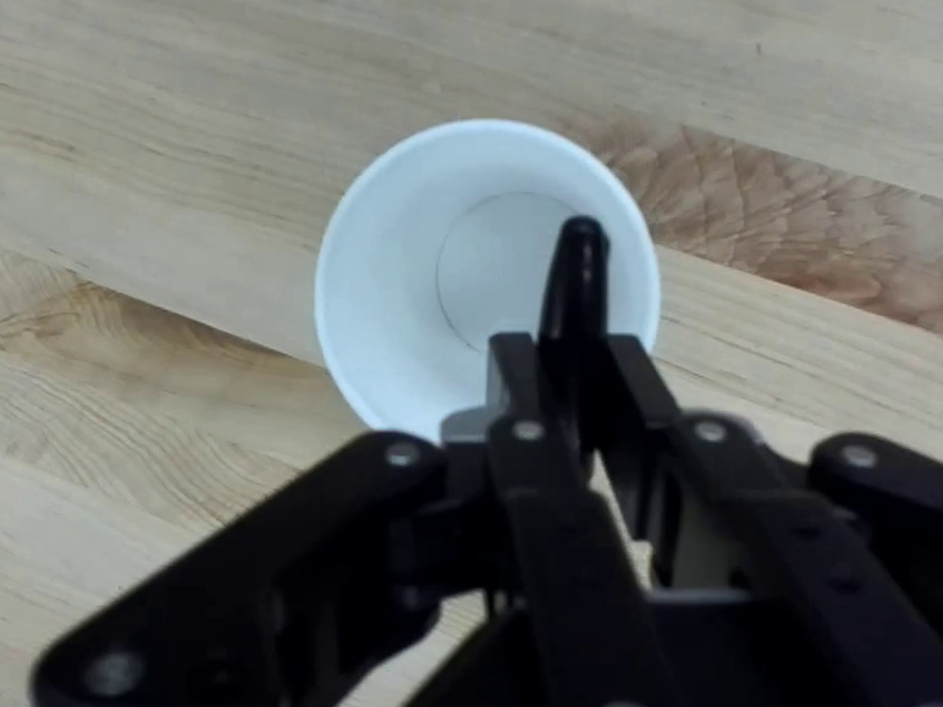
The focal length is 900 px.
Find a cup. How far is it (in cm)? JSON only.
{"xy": [485, 231], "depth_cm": 32.3}
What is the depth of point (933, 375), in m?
0.30
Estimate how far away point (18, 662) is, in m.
0.40
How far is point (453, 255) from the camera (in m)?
0.33
